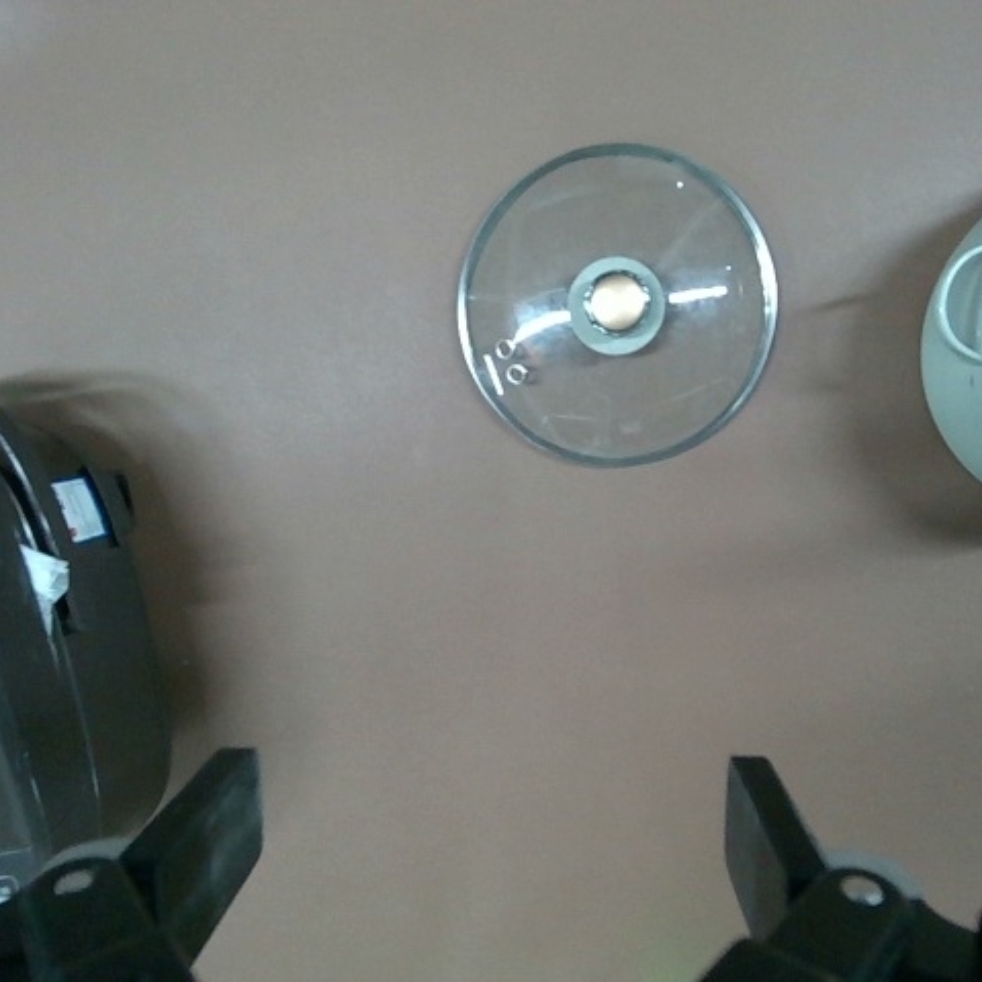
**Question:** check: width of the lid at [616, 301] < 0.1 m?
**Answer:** No

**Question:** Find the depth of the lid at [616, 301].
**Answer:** ~0.578 m

